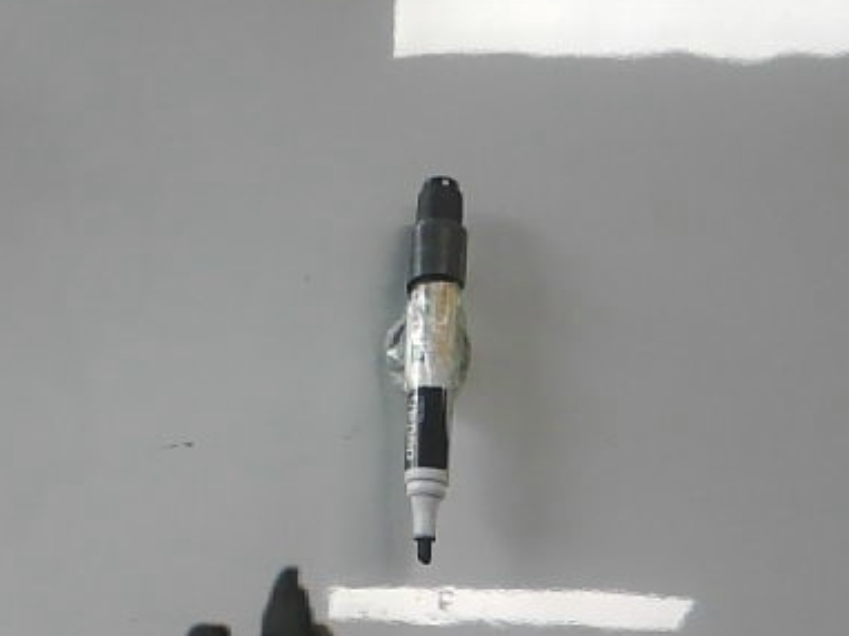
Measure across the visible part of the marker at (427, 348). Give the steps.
Real span ≈ 13.6 cm
Edge pixels: (427, 181), (427, 563)
Span in the image = 563 - 181 = 382 px
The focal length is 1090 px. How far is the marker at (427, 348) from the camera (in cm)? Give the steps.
Depth = focal length * real span / span in the image = 1090 * 13.6 / 382 = 38.8 cm
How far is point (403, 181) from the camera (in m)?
0.405
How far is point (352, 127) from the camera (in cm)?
40.9
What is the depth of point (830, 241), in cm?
40.0
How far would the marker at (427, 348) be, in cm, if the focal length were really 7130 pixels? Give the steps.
Depth = focal length * real span / span in the image = 7130 * 13.6 / 382 = 253.8 cm
